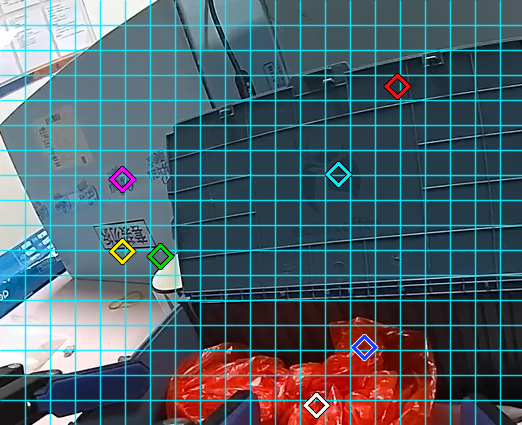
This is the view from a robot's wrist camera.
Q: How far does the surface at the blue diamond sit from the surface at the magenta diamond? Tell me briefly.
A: 38 cm or so.
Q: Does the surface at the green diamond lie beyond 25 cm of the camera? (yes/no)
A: yes
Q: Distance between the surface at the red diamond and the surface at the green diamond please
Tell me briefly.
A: 39 cm or so.
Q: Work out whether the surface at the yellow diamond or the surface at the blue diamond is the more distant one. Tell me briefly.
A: The surface at the yellow diamond, I'd say.
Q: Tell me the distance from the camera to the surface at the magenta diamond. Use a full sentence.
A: The camera is 52 cm from the surface at the magenta diamond.
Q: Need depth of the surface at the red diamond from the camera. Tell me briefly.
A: Maybe 20 cm.
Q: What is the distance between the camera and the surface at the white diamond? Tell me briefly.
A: Maybe 20 cm.
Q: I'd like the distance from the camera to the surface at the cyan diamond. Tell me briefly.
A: Roughly 22 cm from the viewpoint.
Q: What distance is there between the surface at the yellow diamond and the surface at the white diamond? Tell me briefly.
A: I get 45 cm.
